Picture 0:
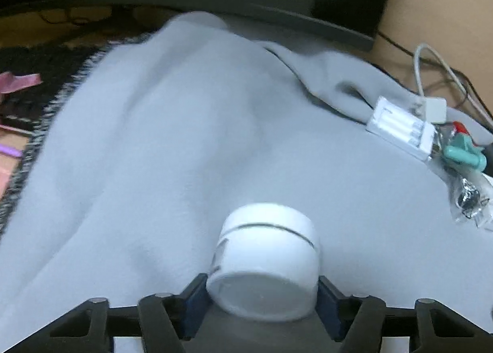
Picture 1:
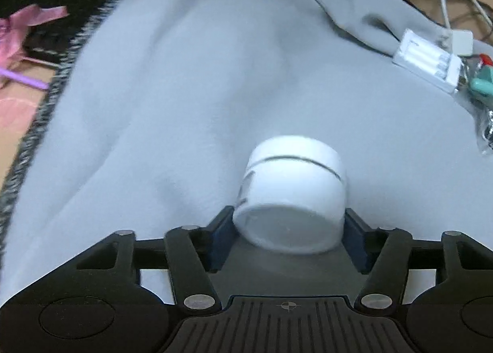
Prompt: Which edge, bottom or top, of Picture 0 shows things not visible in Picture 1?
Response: top

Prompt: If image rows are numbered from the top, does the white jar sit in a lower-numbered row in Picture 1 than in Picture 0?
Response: yes

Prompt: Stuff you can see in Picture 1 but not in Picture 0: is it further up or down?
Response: down

